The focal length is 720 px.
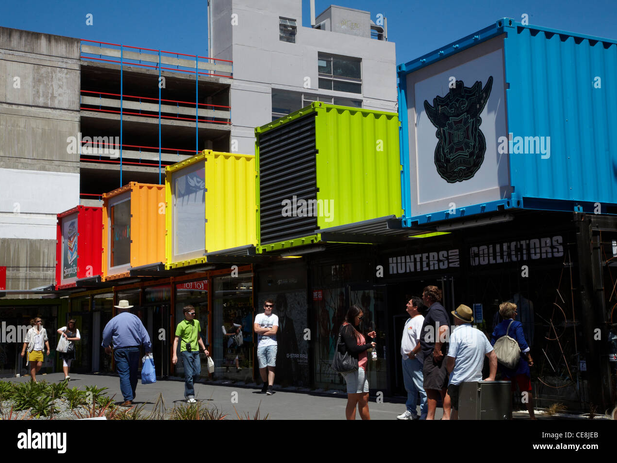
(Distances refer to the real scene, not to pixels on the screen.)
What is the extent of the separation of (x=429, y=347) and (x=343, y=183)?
6004 millimetres

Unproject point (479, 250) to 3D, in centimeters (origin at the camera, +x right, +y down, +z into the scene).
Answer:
(285, 32, 1200)

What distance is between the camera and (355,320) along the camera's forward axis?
905 centimetres

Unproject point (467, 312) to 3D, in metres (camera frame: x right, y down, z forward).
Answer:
(1.79, 0.91, 8.13)

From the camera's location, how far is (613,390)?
10.1m

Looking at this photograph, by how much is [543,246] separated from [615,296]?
1245mm

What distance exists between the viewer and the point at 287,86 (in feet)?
166

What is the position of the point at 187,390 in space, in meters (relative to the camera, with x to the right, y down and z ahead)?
(-2.19, 2.86, 13.01)

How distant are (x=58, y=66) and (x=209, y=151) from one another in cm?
2660

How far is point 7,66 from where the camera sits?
39390mm

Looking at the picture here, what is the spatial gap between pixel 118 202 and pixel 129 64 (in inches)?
1011

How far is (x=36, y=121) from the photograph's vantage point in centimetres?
4014

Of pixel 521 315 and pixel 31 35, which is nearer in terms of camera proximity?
pixel 521 315

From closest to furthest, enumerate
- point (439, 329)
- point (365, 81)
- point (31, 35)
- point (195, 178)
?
point (439, 329), point (195, 178), point (31, 35), point (365, 81)

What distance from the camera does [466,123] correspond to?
11127mm

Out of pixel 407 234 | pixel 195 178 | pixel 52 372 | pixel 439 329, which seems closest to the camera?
pixel 439 329

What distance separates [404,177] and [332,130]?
297cm

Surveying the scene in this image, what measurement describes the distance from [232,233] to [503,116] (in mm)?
9345

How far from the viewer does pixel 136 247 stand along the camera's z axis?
21.9 meters

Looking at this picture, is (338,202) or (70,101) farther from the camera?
(70,101)

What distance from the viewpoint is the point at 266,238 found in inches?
637

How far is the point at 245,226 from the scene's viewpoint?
60.2 feet

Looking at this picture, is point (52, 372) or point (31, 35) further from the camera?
point (31, 35)
